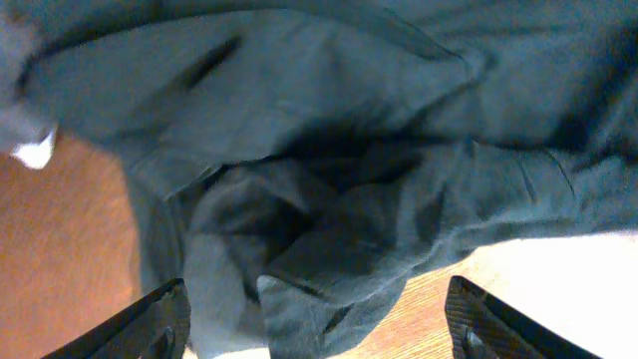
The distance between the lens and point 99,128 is 156 mm.
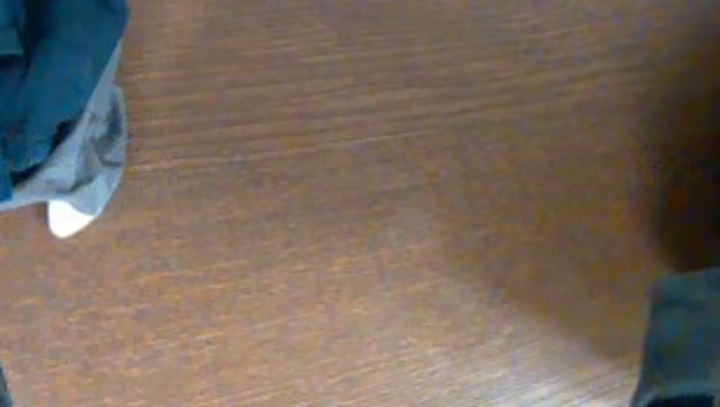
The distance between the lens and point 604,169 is 395 mm.
